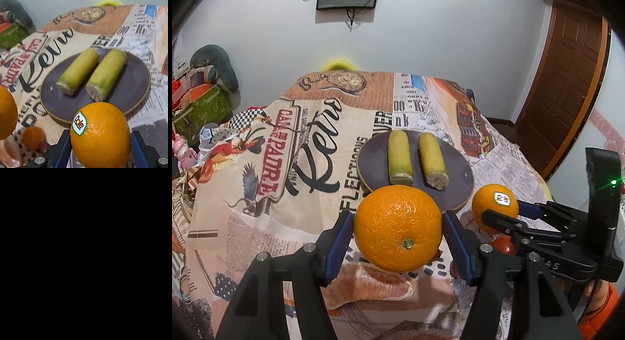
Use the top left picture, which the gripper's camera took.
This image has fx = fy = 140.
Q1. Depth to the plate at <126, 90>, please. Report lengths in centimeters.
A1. 21.5

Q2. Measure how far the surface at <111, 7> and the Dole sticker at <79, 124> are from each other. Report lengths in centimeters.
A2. 58.9

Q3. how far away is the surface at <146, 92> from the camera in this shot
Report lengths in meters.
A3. 0.189

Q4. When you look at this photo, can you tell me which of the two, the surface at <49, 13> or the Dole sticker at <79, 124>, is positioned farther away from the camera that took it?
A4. surface at <49, 13>

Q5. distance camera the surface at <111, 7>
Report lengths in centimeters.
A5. 54.3

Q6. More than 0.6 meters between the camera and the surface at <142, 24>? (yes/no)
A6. No

